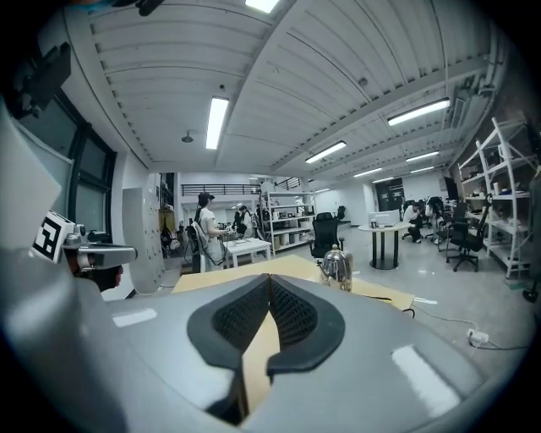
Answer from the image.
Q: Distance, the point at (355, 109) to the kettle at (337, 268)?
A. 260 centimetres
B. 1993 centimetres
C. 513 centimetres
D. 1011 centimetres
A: A
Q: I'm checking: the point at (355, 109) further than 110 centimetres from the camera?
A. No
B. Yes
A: B
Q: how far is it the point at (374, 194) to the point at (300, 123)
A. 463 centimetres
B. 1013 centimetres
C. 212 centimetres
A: A
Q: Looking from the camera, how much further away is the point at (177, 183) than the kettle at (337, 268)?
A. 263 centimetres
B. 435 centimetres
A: B
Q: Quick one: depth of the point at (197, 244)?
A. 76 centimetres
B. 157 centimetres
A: B
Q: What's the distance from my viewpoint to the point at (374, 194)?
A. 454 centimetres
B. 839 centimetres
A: A
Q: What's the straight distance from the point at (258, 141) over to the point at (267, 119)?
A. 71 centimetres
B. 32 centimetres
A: A
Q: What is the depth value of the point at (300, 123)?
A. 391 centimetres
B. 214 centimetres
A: B
